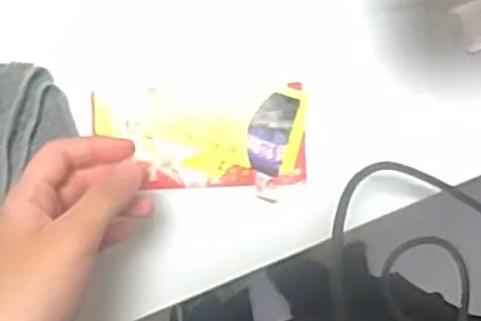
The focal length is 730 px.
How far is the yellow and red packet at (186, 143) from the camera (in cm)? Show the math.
Edge pixels: (93, 134), (305, 130)
Physical size ≈ 13.9 cm
Size in the image = √((305 − 93)² + (134 − 130)²) = 212 px
Distance = focal length × physical size ÷ size in the image = 730 × 13.9 ÷ 212 = 47.9 cm
